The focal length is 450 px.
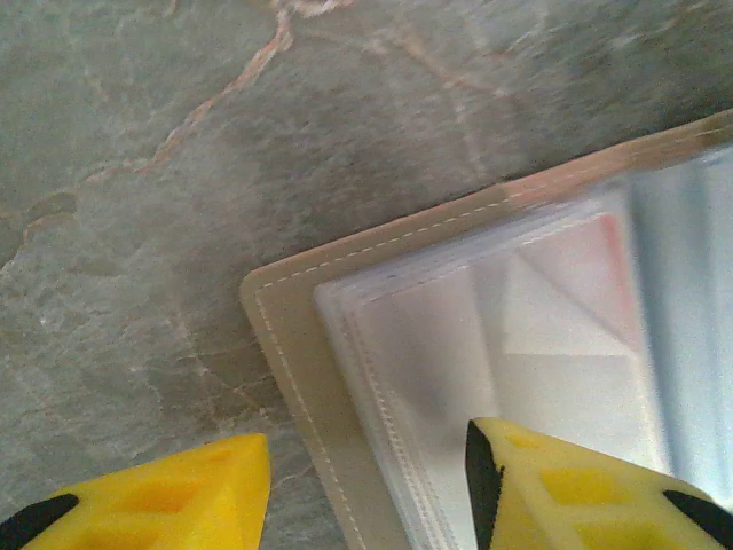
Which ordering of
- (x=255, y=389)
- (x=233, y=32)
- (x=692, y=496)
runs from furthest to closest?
(x=255, y=389)
(x=233, y=32)
(x=692, y=496)

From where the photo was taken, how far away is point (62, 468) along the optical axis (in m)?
0.104

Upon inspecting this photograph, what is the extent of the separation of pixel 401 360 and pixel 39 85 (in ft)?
0.295

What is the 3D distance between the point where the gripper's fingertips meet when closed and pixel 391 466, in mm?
22

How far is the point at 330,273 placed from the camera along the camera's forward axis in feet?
0.320

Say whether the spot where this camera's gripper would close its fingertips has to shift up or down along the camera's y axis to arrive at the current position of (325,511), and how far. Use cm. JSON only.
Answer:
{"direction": "down", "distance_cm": 2.6}

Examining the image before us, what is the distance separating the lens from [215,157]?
8.9 centimetres

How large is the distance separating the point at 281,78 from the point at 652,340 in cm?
10.3

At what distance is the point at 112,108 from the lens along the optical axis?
84 mm

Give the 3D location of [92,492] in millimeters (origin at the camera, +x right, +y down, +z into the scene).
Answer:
(-41, 33, 68)

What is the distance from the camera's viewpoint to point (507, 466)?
2.76 inches

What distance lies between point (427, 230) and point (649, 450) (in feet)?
0.274

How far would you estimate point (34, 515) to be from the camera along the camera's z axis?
0.204 feet

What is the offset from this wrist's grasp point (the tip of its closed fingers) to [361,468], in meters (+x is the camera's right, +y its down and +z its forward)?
(-0.001, 0.013, 0.019)

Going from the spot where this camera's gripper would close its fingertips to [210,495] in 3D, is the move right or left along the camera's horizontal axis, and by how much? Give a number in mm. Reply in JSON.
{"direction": "left", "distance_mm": 23}

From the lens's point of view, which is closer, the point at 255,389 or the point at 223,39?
the point at 223,39

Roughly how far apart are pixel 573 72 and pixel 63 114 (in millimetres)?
100

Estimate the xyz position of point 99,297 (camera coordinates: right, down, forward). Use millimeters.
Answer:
(-55, 4, 94)

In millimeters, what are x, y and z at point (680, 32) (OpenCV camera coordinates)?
(65, -49, 90)

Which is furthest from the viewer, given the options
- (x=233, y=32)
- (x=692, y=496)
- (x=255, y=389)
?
(x=255, y=389)

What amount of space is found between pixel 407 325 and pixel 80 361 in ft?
0.236

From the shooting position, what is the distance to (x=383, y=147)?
0.091 meters

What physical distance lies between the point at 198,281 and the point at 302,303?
0.88 inches

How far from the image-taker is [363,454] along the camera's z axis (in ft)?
0.365

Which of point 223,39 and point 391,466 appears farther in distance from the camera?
point 391,466

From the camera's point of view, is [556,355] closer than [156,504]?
No

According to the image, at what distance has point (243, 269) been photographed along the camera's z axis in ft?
0.313
